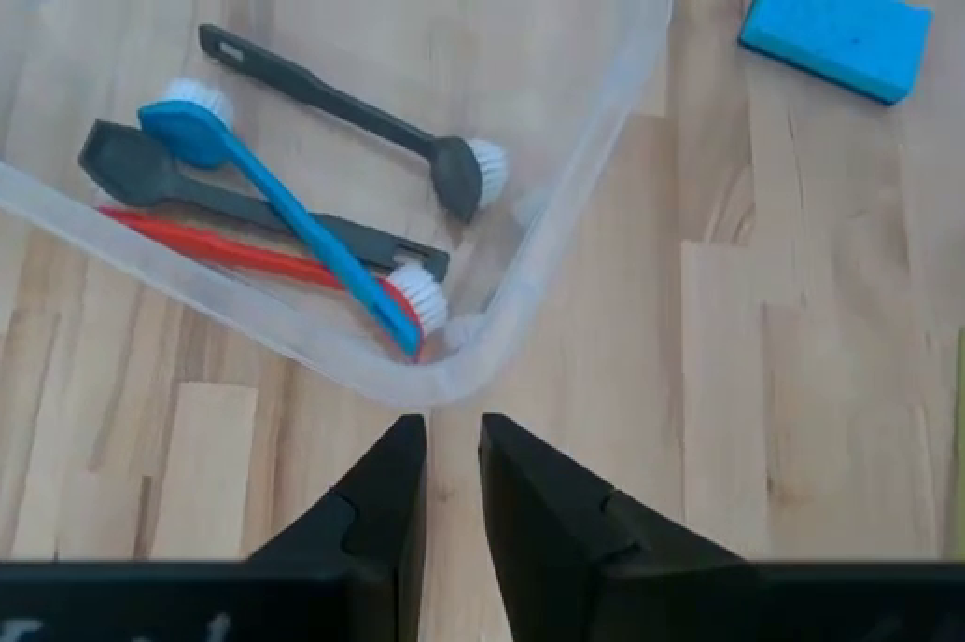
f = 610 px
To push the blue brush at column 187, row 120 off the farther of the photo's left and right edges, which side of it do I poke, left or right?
left
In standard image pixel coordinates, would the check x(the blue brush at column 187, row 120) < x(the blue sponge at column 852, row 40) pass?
yes
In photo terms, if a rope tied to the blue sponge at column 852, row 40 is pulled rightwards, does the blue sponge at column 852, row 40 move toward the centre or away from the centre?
away from the centre
